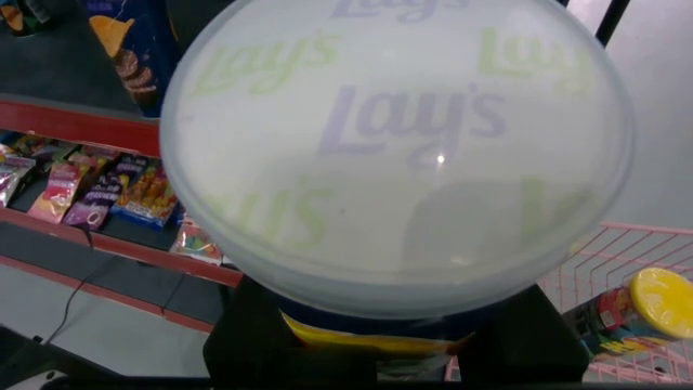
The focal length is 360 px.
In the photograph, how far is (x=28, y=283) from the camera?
1.296 metres

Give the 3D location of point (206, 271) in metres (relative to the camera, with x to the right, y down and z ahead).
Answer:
(-0.294, 0.163, 0.770)

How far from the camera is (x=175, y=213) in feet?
2.699

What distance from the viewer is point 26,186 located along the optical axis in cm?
94.2

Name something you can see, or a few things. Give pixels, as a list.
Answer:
- clear-lidded can [401, 163]

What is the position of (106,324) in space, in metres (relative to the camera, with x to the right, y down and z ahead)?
(-0.786, 0.429, 1.188)

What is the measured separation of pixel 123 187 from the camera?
0.878 metres

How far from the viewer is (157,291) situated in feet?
3.827

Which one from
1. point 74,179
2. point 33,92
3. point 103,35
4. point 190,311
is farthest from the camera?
point 190,311

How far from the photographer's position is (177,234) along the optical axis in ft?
2.618

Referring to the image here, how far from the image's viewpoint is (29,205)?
907mm

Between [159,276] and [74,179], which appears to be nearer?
[74,179]

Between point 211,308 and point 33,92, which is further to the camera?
point 211,308

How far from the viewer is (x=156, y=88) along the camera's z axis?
13.66 inches

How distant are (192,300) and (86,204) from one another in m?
0.436

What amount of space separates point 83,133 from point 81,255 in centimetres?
108.4

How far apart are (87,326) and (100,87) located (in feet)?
3.564

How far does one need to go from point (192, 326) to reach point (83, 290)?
1.482ft
